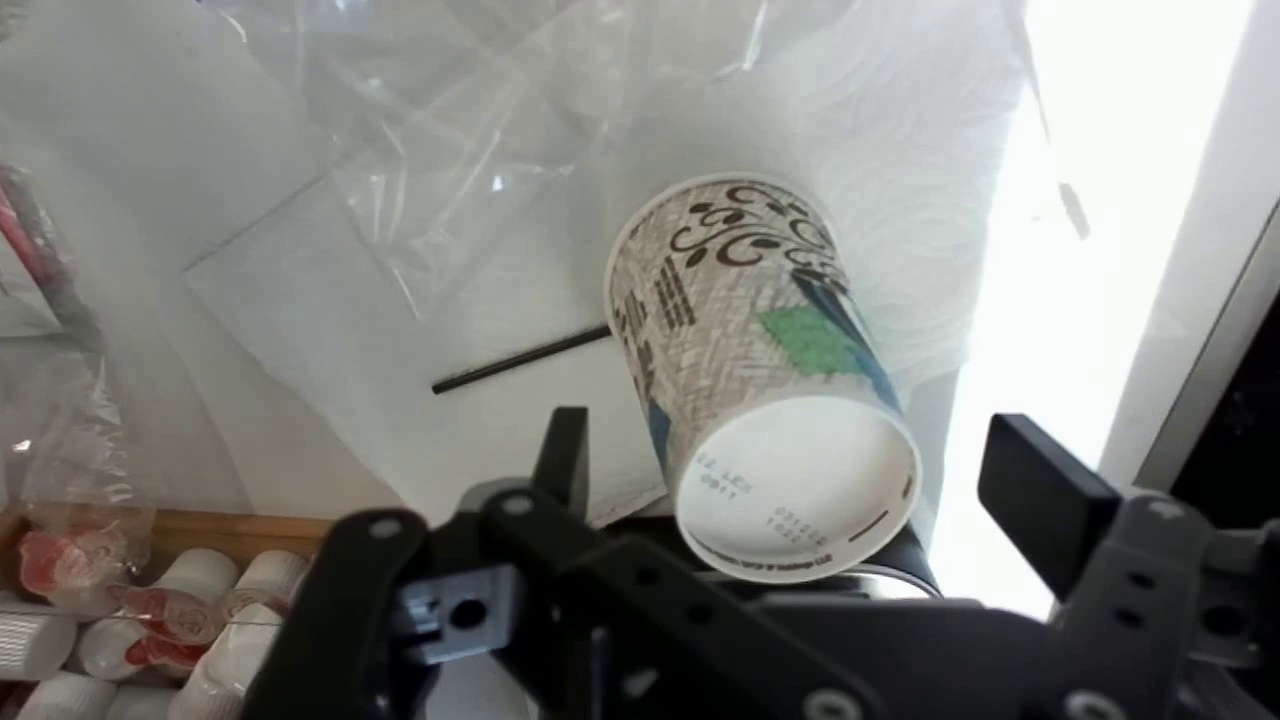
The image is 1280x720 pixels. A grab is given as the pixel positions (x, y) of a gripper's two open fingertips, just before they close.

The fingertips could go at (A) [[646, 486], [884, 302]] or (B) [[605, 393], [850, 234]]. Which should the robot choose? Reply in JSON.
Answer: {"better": "A", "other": "slips"}

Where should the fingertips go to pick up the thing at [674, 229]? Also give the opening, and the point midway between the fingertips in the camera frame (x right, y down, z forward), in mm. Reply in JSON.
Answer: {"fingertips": [[620, 442], [919, 355]], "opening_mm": 86, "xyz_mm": [33, 10, 205]}

